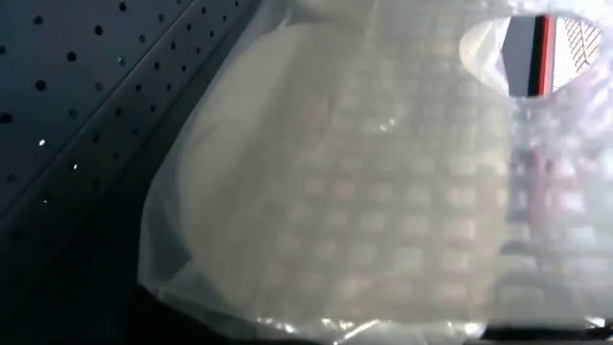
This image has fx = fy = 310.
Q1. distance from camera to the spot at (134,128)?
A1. Roughly 267 millimeters

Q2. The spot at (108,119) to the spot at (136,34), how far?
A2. Roughly 72 millimeters

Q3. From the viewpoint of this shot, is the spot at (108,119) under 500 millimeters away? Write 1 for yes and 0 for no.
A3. 1

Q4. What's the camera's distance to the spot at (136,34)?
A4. Roughly 250 millimeters

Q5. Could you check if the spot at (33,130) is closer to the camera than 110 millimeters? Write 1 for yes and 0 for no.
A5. 0

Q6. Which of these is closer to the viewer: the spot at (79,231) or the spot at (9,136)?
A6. The spot at (9,136)

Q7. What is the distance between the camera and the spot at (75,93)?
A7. Roughly 220 millimeters

